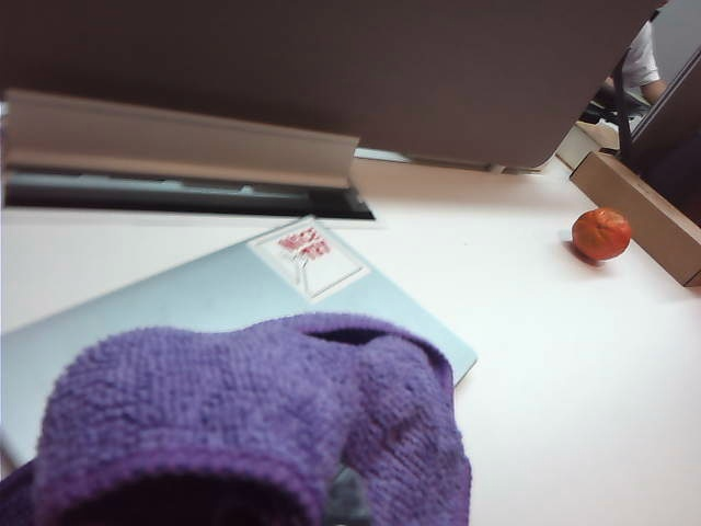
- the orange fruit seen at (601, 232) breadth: 8.3 centimetres
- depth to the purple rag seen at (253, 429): 9.0 centimetres
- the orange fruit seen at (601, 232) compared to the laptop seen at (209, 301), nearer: the laptop
